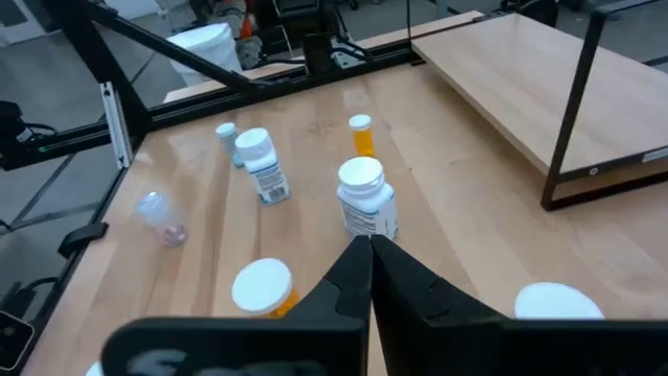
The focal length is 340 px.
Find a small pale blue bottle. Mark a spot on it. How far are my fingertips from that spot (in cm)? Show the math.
Where the fingertips would meet: pixel (368, 247), depth ≈ 10.9 cm
Small pale blue bottle: pixel (225, 131), depth ≈ 45.2 cm
Ahead = object depth - fingertip depth = 45.2 - 10.9 = 34.3 cm
Right of the fingertips ≈ -15.7 cm
Down from the fingertips ≈ -9.7 cm
Total distance = √(ahead² + right² + down²) = √(34.3² + (-15.7)² + (-9.7)²) = 38.9 cm
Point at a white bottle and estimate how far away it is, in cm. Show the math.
Position in the image: (365, 193)
Edges: (341, 201), (394, 195)
Apparent size = √((394 - 341)² + (201 - 195)²) = 53 px
Physical size ≈ 4.7 cm
Distance from the camera = focal length · physical size / apparent size = 340 · 4.7 / 53 = 30.2 cm
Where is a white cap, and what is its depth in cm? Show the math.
Position in the image: (263, 281)
Edges: (234, 301), (289, 273)
Apparent size = √((289 - 234)² + (301 - 273)²) = 62 px
Physical size ≈ 4.3 cm
Distance from the camera = focal length · physical size / apparent size = 340 · 4.3 / 62 = 23.6 cm
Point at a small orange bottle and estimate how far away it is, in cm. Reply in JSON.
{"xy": [360, 120], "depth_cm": 39.8}
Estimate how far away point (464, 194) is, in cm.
36.1
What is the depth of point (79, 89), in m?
3.33
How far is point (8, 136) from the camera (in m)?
0.61
